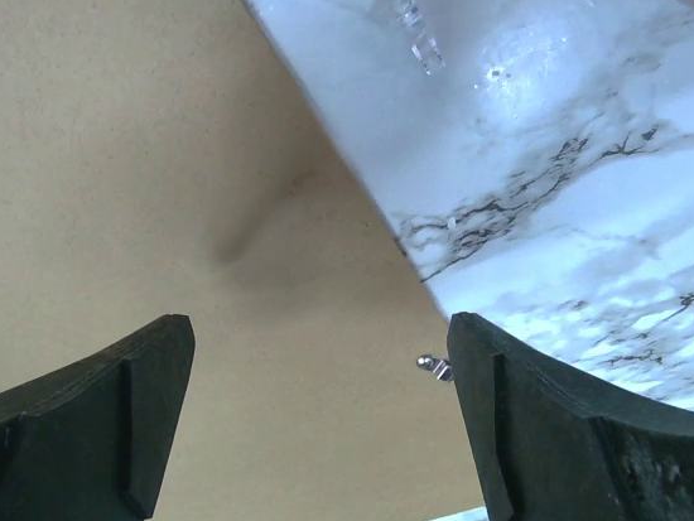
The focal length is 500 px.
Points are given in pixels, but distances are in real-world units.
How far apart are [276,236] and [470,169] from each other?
2.52 inches

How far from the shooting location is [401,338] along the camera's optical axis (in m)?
0.18

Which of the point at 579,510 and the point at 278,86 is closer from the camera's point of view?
the point at 579,510

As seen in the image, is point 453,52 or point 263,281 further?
point 263,281

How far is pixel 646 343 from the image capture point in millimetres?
182

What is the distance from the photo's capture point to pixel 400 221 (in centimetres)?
15.8

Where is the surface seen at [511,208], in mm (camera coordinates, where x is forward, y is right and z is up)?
(154, 51, 16)

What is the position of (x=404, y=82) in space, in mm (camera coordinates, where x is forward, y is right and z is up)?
(134, 16, 48)

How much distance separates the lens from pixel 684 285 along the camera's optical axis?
16.7 cm

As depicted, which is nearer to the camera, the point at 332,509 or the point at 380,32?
the point at 380,32

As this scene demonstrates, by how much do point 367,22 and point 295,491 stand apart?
0.690 feet

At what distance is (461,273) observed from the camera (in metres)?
0.17

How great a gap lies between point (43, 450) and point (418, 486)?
0.637 feet

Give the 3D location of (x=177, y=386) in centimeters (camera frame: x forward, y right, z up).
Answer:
(13.8, -4.8, -3.5)

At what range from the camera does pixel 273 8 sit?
0.411ft

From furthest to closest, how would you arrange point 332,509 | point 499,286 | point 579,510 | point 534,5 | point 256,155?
1. point 332,509
2. point 499,286
3. point 256,155
4. point 534,5
5. point 579,510

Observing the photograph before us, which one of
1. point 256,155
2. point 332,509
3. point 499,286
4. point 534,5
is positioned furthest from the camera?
point 332,509

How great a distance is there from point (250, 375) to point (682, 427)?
0.16 meters

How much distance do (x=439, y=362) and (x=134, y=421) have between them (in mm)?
116

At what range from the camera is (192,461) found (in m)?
0.23

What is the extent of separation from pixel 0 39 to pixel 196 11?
5.5 centimetres

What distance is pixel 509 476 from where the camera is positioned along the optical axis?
0.340 ft

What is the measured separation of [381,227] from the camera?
0.16m
